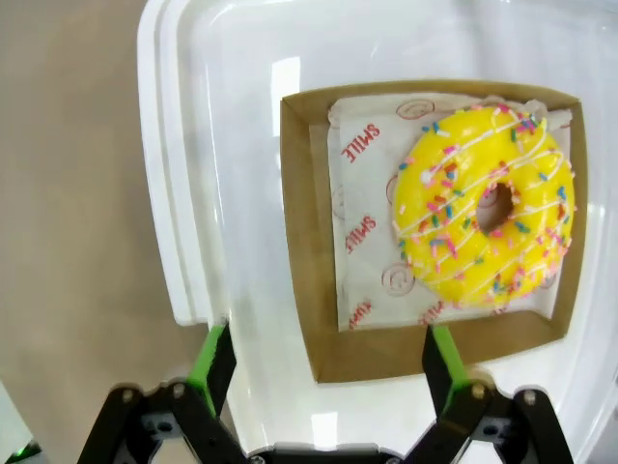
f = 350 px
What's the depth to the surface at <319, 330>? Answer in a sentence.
The range from the camera to the surface at <319, 330> is 6.7 in.
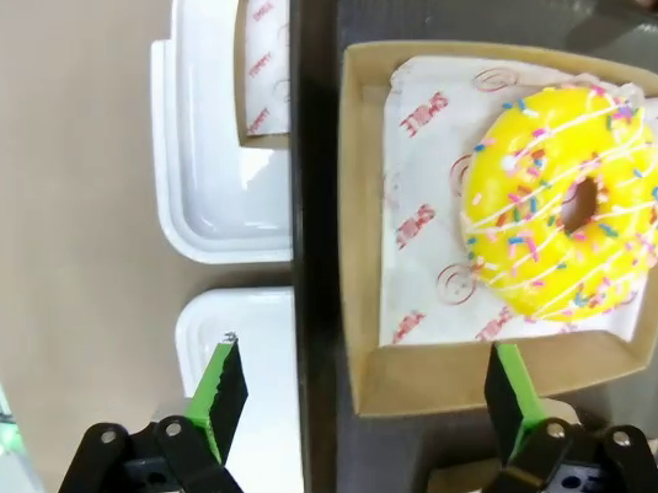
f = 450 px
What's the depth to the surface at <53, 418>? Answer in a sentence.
The range from the camera to the surface at <53, 418> is 16.1 in.
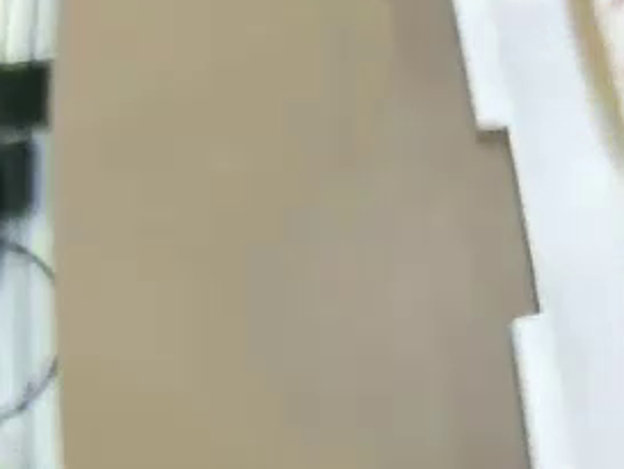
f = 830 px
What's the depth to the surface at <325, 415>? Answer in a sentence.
The range from the camera to the surface at <325, 415> is 16.0 in.
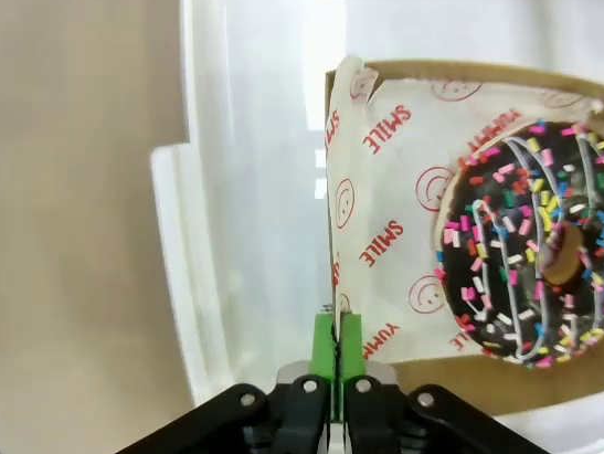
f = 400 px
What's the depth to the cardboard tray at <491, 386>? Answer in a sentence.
The range from the camera to the cardboard tray at <491, 386> is 5.9 in.
